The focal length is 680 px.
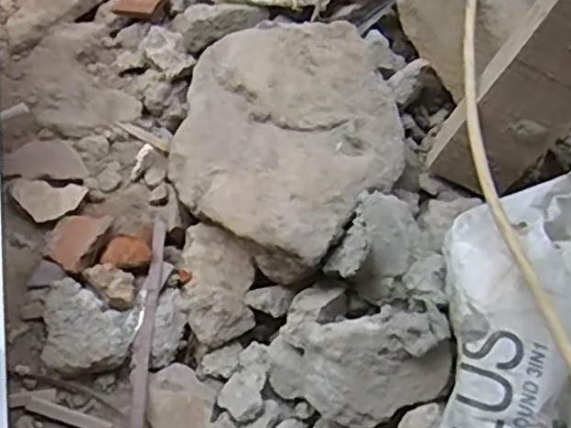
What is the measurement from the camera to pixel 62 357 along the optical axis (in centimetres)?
47.3

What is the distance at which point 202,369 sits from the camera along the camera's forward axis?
485mm

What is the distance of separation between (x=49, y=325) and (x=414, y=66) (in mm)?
331

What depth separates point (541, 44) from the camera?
1.280 ft

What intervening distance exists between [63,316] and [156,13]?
28.6 cm

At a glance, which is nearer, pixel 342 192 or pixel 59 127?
pixel 342 192

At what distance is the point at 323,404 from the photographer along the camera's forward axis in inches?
16.89

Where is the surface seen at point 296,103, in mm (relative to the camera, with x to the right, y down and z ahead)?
(8, -77, 474)

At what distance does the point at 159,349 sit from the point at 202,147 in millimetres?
155

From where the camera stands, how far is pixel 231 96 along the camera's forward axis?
511 millimetres

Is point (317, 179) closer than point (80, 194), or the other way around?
point (317, 179)

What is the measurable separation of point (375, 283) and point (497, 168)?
0.119 m

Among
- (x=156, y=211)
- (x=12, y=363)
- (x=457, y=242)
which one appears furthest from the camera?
(x=156, y=211)

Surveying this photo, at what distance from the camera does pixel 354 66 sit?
1.613 feet

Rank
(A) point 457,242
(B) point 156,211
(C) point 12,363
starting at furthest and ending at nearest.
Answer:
1. (B) point 156,211
2. (C) point 12,363
3. (A) point 457,242

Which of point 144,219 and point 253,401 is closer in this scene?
point 253,401

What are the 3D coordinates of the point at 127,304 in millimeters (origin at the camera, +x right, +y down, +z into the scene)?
(-116, 67, 495)

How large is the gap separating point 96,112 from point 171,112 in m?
0.063

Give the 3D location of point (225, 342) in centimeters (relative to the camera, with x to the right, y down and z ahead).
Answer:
(-4.3, 9.2, 48.5)

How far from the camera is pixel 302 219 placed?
43.4cm

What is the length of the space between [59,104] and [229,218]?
20.8cm

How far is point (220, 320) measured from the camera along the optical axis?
0.476m

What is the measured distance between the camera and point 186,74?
22.66 inches
